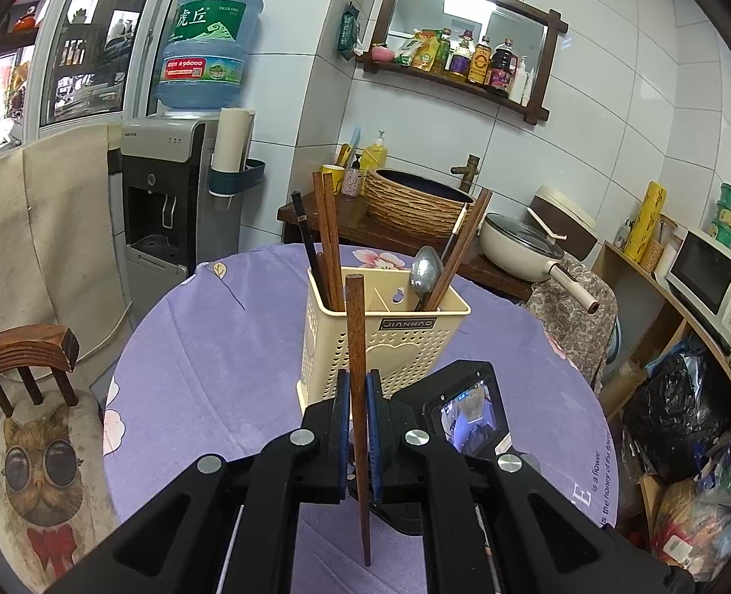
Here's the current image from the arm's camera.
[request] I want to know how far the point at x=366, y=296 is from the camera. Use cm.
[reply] 30.2cm, roughly.
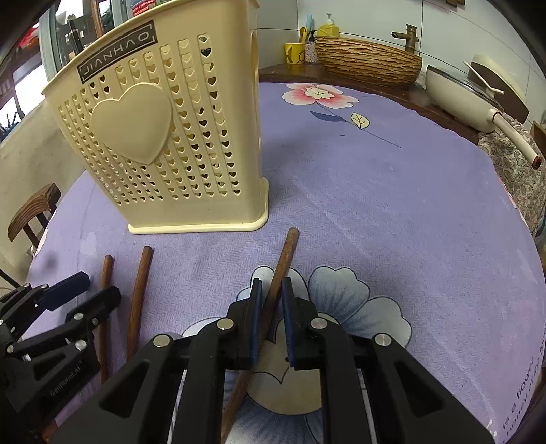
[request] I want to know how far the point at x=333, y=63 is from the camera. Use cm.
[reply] 47.5cm, roughly.
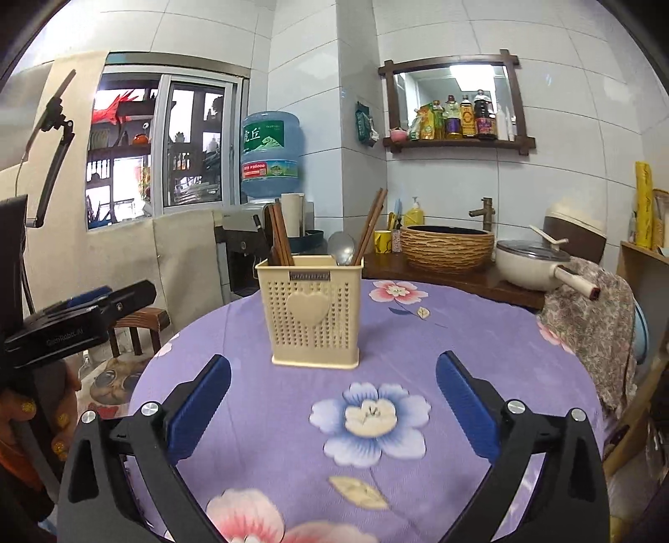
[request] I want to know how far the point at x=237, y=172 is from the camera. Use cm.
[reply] 114.8cm, roughly.
